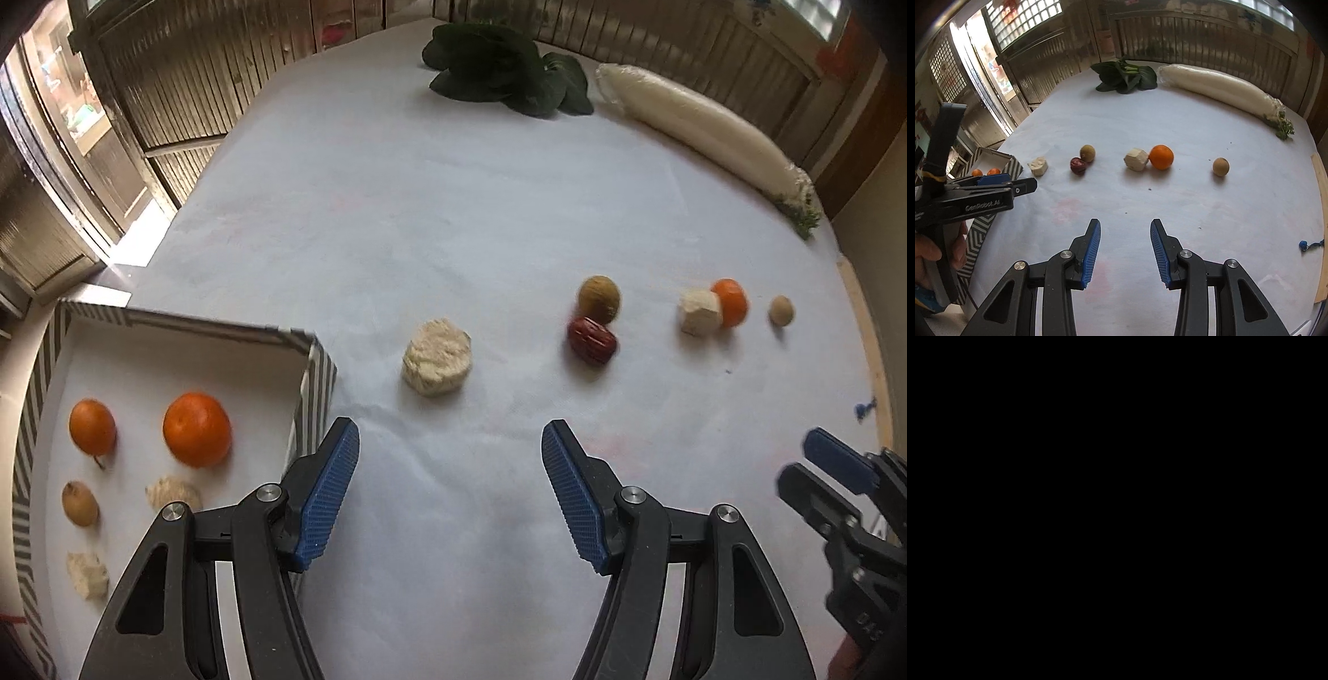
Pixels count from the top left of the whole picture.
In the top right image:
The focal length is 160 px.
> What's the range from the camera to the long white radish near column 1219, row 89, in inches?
9.6 in
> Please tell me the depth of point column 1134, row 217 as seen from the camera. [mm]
177 mm
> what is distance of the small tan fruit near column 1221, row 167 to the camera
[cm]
17.2 cm
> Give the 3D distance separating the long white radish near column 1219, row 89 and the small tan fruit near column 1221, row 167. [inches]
8.1 in
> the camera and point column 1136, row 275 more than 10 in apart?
no
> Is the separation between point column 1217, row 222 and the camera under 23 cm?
yes
